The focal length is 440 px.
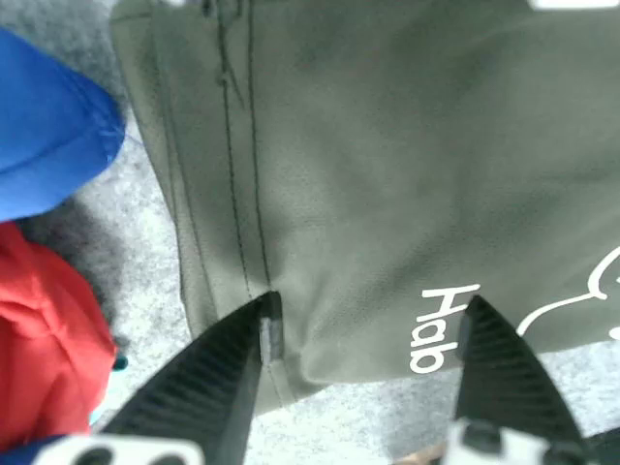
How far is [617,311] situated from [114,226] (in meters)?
0.187

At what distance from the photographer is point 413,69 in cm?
11.0

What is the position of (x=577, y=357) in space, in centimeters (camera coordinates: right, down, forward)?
(12.7, 6.0, 20.8)

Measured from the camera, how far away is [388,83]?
113mm

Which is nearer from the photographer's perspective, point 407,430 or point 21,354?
point 21,354

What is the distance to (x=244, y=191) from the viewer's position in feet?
0.406

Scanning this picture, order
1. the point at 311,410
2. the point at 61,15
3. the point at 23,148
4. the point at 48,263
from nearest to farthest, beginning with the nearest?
the point at 23,148, the point at 61,15, the point at 48,263, the point at 311,410

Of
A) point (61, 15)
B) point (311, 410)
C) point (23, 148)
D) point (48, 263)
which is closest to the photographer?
point (23, 148)

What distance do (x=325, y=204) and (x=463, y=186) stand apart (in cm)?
4.2

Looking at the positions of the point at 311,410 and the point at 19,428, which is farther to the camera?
the point at 311,410

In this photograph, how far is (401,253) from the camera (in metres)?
0.141

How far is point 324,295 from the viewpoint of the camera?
0.146 metres

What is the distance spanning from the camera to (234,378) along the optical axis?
0.316 feet

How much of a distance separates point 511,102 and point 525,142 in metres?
0.014

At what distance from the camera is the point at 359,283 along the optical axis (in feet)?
0.476

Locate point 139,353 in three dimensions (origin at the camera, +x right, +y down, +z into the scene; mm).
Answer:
(-64, 46, 166)

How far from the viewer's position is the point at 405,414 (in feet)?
0.713

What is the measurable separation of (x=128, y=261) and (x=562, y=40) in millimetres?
140

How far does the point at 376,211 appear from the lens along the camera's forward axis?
132 mm

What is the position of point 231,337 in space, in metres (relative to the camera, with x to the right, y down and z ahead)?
(-0.019, 0.026, 0.108)

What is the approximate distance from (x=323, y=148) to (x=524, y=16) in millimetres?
59

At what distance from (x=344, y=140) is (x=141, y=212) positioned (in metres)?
0.063
